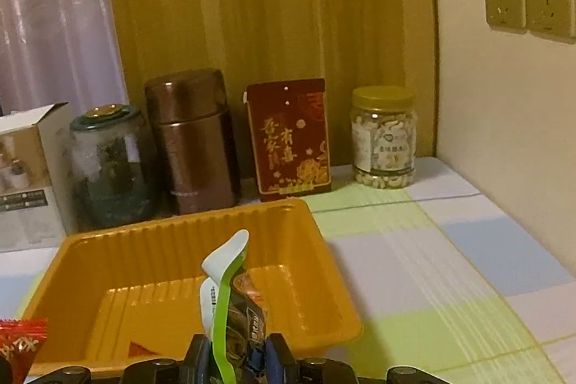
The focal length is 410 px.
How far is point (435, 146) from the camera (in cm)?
65.3
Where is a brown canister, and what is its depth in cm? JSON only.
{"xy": [188, 111], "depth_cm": 50.5}
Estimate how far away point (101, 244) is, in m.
0.435
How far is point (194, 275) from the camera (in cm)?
44.7
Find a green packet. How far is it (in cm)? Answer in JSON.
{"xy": [230, 300], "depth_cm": 13.5}
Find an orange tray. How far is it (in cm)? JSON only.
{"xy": [115, 288], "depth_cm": 44.9}
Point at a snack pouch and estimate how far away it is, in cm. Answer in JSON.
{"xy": [16, 339], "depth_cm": 17.6}
